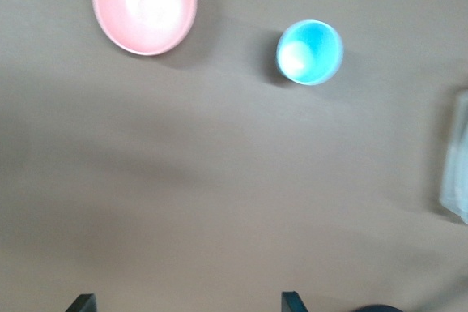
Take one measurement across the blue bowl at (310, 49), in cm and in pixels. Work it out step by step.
True span ~ 7.9 cm
Edges: (310, 20), (310, 84)
Span in pixels = 84 - 20 = 64 px
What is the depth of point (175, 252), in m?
0.564
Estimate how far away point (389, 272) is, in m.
0.552
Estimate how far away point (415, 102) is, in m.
0.472
